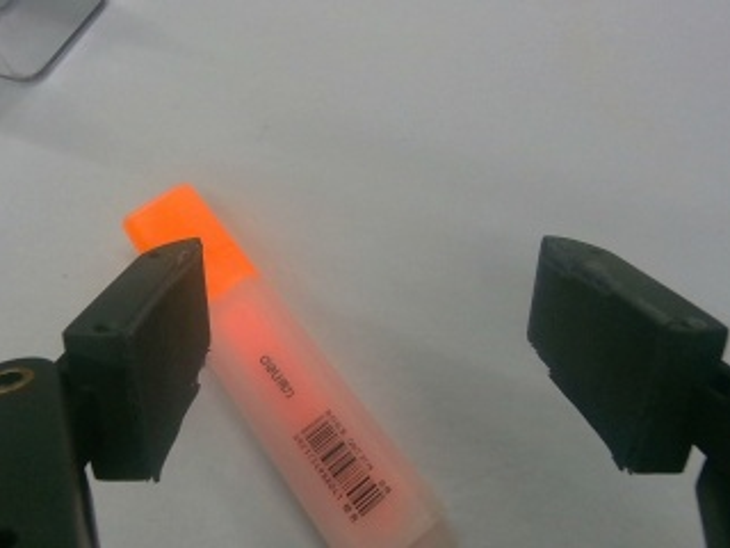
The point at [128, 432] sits 7 centimetres from the camera.
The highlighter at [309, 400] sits 12 centimetres from the camera.
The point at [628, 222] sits 16 centimetres from the camera.
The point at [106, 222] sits 16 centimetres from the camera.
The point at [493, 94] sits 18 centimetres from the camera.
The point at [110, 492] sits 12 centimetres from the camera.
